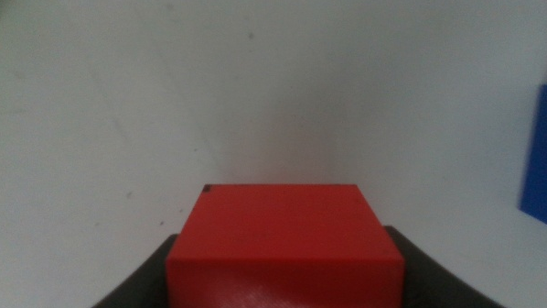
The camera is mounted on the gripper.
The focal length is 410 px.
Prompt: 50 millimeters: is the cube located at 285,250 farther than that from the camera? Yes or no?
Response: Yes

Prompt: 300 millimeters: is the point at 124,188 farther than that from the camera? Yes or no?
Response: No

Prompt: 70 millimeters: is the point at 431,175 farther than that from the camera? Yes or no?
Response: Yes

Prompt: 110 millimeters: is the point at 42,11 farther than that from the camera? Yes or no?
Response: Yes

